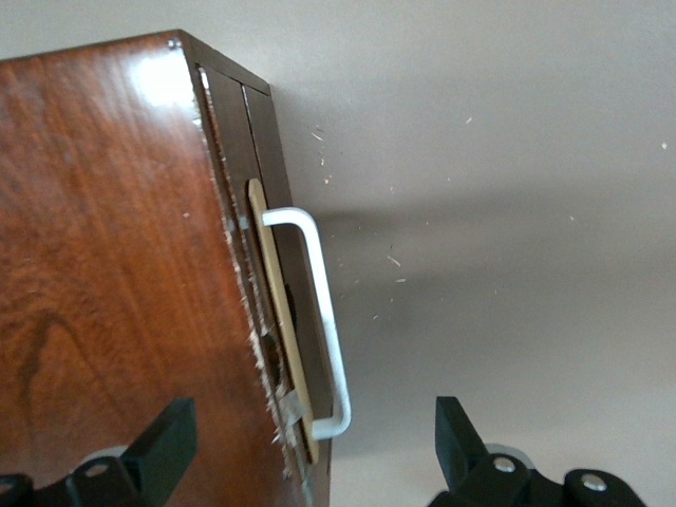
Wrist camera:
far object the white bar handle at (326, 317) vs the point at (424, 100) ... The point at (424, 100)
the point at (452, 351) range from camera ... 44.6cm
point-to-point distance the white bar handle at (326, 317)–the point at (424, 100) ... 22.6cm
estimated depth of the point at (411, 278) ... 42.1cm
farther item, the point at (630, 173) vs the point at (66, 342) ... The point at (630, 173)
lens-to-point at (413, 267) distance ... 41.7cm
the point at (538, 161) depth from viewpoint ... 38.6cm
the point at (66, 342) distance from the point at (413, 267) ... 30.1cm
